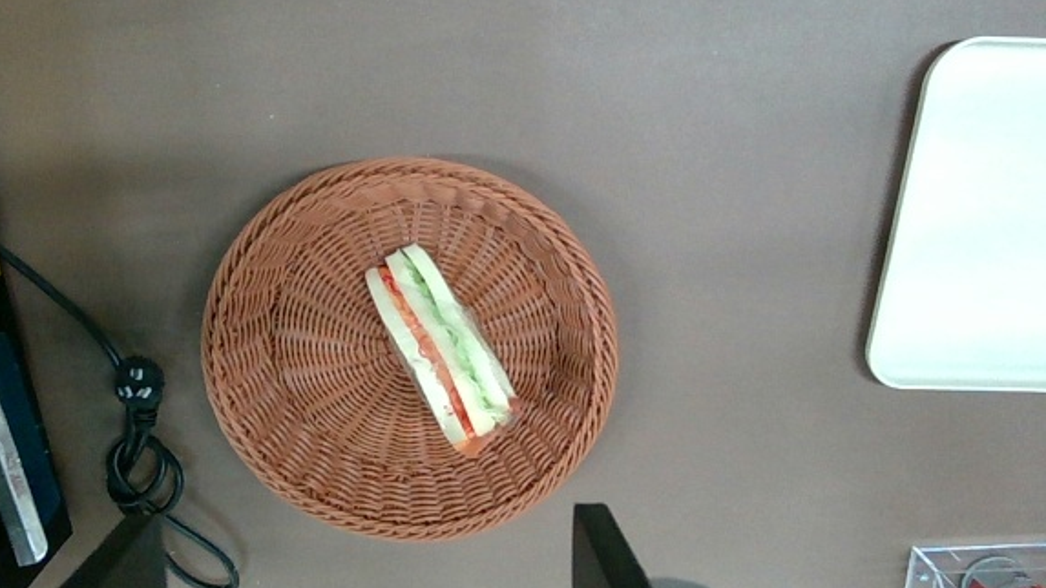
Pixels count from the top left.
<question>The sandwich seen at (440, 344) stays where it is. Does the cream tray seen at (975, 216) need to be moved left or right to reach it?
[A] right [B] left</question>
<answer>B</answer>
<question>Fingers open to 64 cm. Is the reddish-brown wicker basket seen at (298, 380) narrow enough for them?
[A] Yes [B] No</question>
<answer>A</answer>
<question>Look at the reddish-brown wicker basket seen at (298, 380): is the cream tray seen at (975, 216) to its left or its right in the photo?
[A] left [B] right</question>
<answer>B</answer>
